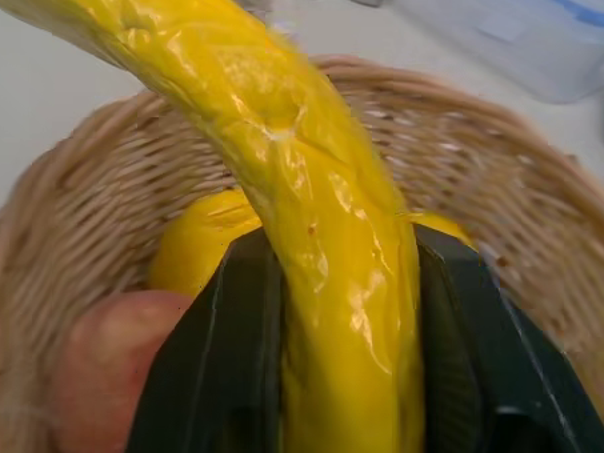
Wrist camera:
1. Is point 420,16 further back in the scene than the banana at 280,148? Answer in JSON.
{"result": true}
2. Verify: point 15,205 has smaller depth from the camera than point 567,245. Answer in JSON.
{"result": true}
3. Point 578,256 or point 202,345, which one's closer? Answer in JSON.
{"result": "point 202,345"}
4. i need the depth for the wicker basket at 522,229
I need it in inches. Answer in JSON.
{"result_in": 8.2}
5. Is point 532,361 nearer the camera than point 432,45 is? Answer in JSON.
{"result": true}
6. How far is the banana at 280,148 away from the wicker basket at 522,229 (inches)? Answer in JSON.
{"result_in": 6.5}
